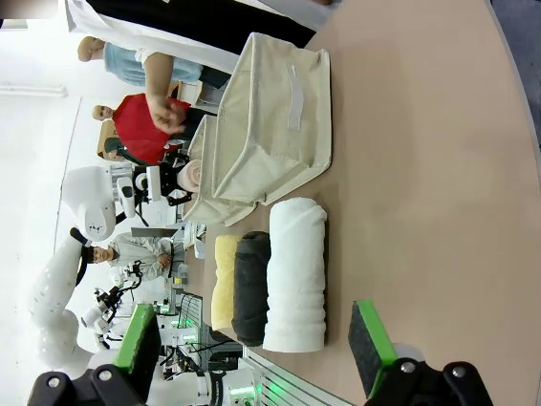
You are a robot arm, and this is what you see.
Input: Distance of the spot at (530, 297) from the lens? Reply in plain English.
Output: The spot at (530, 297) has a depth from the camera of 20.4cm.
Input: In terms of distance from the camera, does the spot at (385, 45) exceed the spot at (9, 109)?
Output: no
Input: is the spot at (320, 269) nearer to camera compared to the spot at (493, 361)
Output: no
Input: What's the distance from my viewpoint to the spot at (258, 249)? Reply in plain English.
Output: The distance between the lens and the spot at (258, 249) is 61.2cm.
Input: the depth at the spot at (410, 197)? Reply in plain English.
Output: From the lens, the spot at (410, 197) is about 34.7cm away.
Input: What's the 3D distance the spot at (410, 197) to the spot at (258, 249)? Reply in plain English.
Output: A straight line from the spot at (410, 197) to the spot at (258, 249) would be 32.6cm long.
